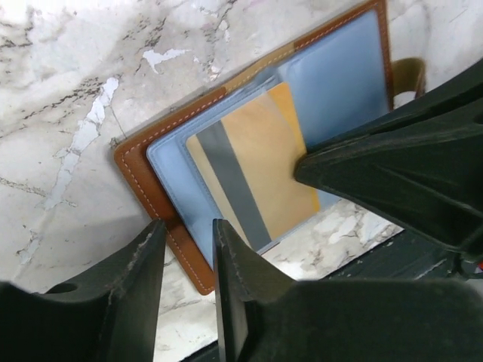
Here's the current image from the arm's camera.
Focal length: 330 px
### Would a 3 cm slot accommodate the thin credit card widthwise? (yes/no)
no

### What's the range from the camera to the thin credit card in centimeters? Digits only.
16.1

